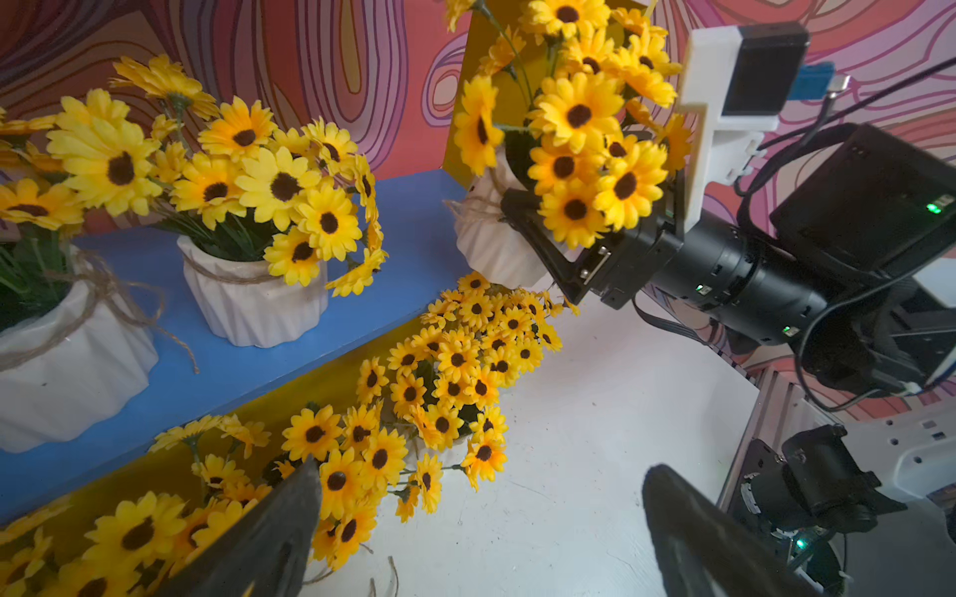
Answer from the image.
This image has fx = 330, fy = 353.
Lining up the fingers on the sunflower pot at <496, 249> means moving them 1.2 cm right and 0.2 cm up.
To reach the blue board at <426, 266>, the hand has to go left.
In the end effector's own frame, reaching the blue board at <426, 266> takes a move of 5.9 cm left, 5.4 cm down and 28.1 cm forward.
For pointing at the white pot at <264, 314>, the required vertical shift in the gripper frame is down.
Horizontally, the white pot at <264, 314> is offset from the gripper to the left.
